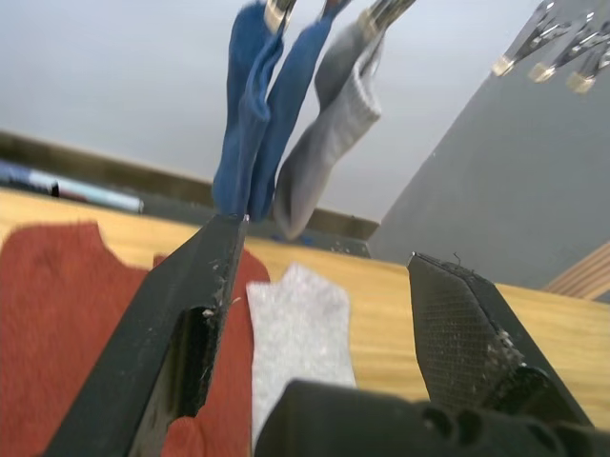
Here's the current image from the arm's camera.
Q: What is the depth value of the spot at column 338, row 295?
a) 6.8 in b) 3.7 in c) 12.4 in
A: c
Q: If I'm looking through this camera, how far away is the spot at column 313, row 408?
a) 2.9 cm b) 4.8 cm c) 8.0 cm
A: b
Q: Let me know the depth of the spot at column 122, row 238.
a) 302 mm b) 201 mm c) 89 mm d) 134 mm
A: a
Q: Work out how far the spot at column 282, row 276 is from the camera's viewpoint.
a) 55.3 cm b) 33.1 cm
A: b
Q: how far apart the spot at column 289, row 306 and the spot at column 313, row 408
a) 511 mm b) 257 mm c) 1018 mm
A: b
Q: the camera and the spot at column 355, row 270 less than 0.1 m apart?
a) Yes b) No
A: b
